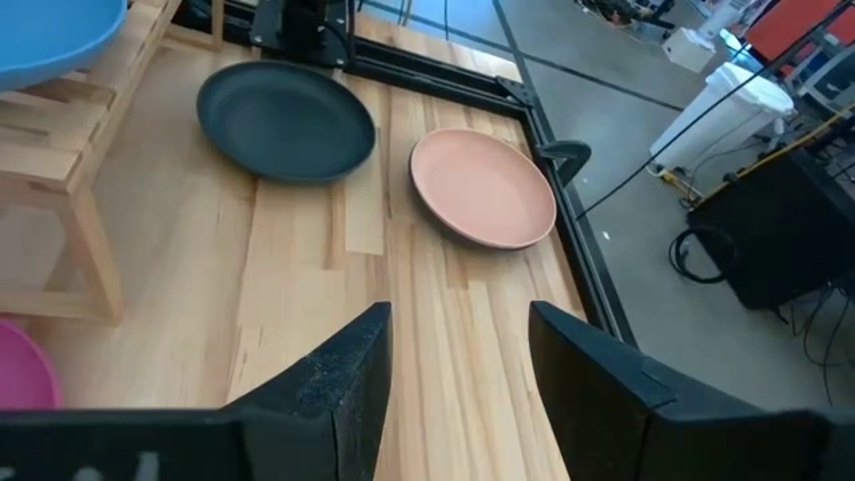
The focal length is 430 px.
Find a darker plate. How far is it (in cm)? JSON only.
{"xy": [283, 119], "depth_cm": 51.3}
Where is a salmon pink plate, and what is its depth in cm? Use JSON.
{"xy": [482, 187], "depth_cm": 59.0}
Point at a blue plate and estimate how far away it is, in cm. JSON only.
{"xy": [58, 32], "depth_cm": 24.0}
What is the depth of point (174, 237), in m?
0.387
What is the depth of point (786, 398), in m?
1.897
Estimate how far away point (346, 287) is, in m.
0.423
